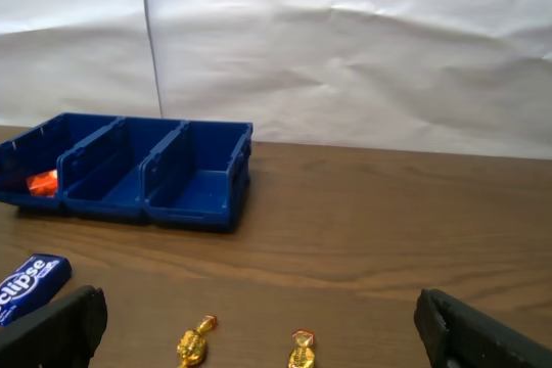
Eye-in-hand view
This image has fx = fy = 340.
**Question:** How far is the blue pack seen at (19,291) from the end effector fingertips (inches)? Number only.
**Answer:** 11.2

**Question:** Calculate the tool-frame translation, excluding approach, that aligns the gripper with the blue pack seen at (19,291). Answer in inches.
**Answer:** 8.3 left, 5.5 down

